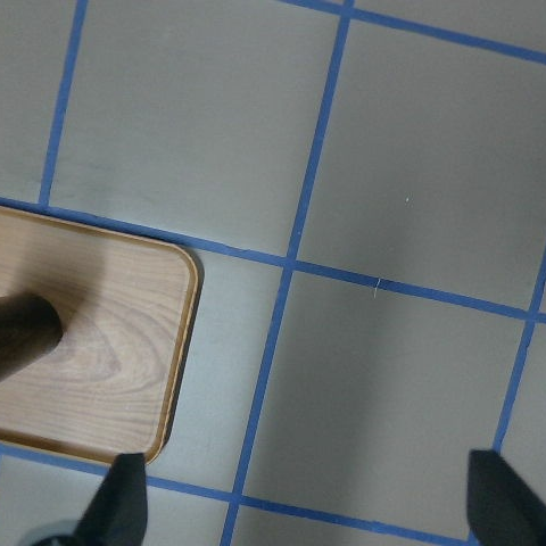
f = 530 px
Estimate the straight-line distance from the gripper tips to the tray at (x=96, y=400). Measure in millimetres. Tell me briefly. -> approx 401 millimetres
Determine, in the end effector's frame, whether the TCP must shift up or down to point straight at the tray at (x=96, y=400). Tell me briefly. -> Move the gripper down.
